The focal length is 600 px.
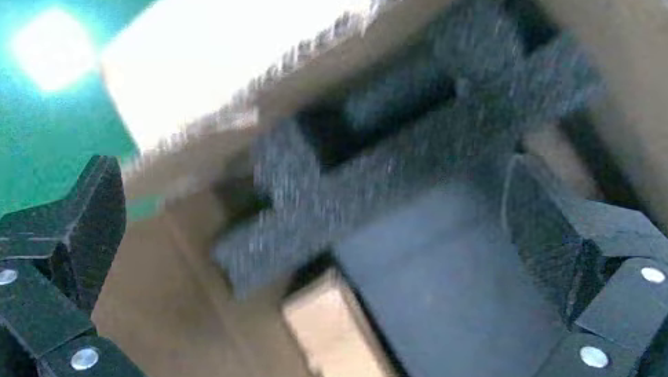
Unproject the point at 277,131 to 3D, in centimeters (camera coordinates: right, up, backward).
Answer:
(-3.2, 3.2, -33.1)

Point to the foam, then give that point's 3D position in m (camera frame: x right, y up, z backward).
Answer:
[424,147], at (0.046, 0.021, -0.316)

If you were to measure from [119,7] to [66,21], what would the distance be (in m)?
0.047

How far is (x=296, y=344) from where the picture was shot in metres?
0.351

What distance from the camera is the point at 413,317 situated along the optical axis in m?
0.377

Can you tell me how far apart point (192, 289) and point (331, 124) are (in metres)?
0.124

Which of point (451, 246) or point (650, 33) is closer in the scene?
point (650, 33)

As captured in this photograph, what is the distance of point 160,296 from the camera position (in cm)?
29.9

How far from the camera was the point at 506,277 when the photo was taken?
0.378m

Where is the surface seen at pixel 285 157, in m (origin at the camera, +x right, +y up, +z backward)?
(-0.028, 0.017, -0.333)

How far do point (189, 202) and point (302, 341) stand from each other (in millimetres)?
102

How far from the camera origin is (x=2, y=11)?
1.454ft

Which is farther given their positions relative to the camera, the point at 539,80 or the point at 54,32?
the point at 54,32

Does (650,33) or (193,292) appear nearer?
(650,33)

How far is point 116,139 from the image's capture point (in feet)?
1.508

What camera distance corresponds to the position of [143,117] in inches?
16.91

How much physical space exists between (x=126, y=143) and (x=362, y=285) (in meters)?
0.222

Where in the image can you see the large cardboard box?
[645, 37]

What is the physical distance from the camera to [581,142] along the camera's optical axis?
36.1 cm

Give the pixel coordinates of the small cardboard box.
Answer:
[345,343]
